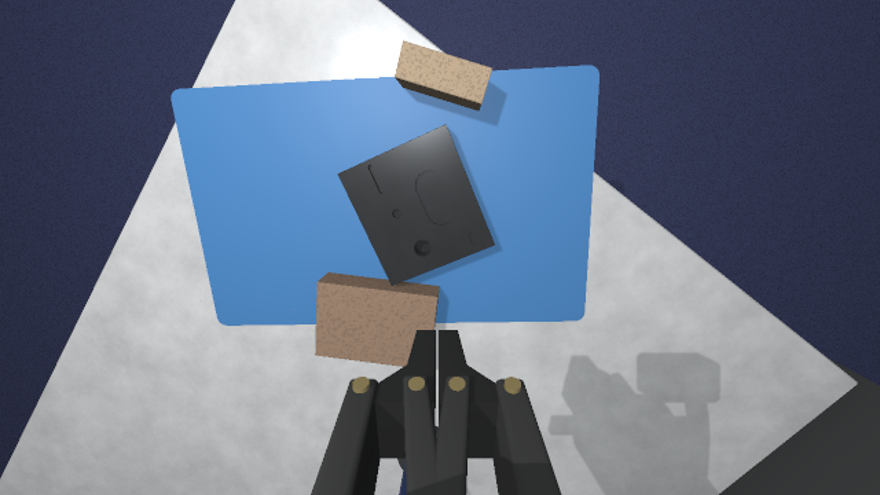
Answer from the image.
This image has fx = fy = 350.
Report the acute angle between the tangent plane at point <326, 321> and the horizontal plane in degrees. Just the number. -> 0
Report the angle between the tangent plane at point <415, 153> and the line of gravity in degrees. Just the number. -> 90
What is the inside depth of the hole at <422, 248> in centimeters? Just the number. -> 2.3
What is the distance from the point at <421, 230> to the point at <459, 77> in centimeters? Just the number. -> 17.6
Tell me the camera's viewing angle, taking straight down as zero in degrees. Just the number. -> 15
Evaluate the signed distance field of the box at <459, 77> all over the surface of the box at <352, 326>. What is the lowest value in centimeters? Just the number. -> 23.3
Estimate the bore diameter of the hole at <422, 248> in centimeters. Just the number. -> 2.2
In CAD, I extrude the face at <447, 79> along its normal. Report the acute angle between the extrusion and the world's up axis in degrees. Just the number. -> 0
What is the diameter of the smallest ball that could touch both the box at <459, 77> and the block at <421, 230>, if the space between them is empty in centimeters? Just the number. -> 2.8
